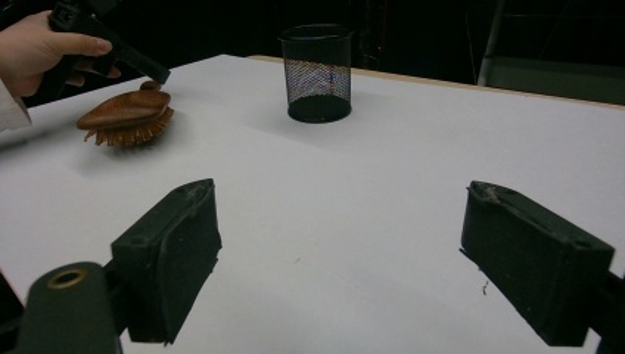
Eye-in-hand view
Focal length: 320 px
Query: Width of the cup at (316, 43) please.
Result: ~7.6cm
